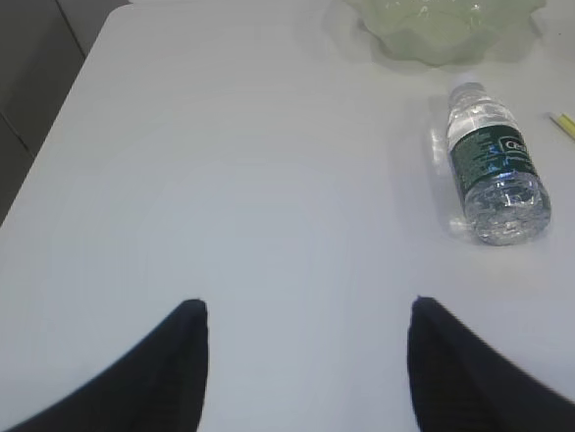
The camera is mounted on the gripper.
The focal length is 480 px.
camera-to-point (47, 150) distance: 50.2 cm.
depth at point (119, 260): 41.2 cm.
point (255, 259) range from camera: 40.2 cm.
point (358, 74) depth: 54.1 cm.
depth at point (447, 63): 53.7 cm.
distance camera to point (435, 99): 50.5 cm.
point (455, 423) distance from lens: 8.9 cm.
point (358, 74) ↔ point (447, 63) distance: 10.0 cm.
